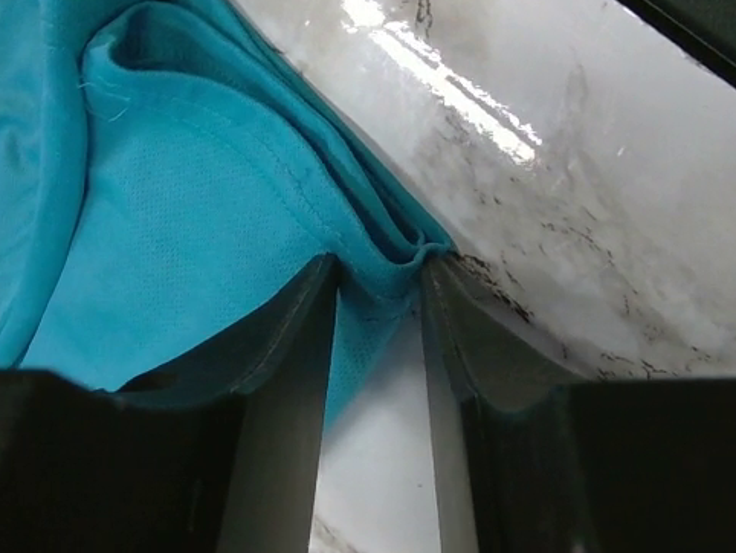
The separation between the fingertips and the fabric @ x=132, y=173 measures 9.1 centimeters.
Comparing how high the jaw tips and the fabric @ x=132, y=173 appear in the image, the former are lower.
